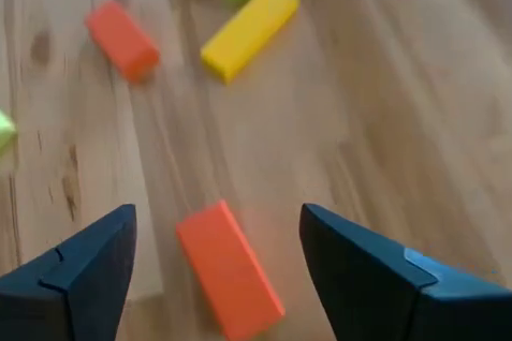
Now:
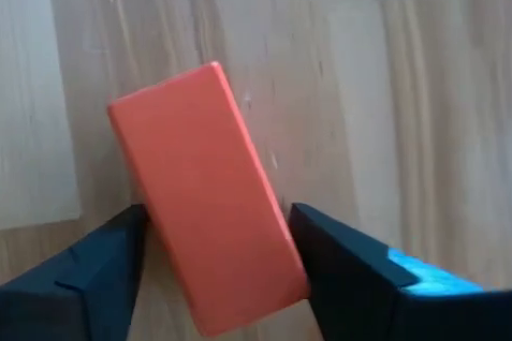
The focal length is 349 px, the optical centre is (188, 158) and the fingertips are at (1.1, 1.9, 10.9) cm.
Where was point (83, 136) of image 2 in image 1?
[163, 245]
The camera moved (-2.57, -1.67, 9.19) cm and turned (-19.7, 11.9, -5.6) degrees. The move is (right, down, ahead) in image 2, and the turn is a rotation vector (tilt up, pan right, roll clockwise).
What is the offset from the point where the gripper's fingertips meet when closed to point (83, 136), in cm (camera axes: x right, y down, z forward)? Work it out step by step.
In image 1: (163, 245)
Lens distortion: small
Corrected for the turn = (163, 245) rotated by (19.7, -11.9, 5.6) degrees = (86, 117)
Shift in y = 117 − 136 = -19 px
Pixels from centre = 117 − 158 = -41 px
Depth = (focal length × move down − pixels from centre × move ahead) / shift = (349 × (-1.67) − (-41) × 9.19) / (-19) = (-582.83 − (-376.79)) / (-19) = -206.04 / (-19) = 10.8 cm
Right of the camera = (x − centre x) × depth / focal length = (83 − 188) × 10.8 / 349 = -3.2 cm
Down from the camera = (y − centre y) × depth / focal length = (136 − 158) × 10.8 / 349 = -0.7 cm
Offset = (right, down, depth) − fingertips = (-3.2, -0.7, 10.8) − (1.1, 1.9, 10.9) = (-4.3, -2.6, -0.1) cm
Between the fingers? no
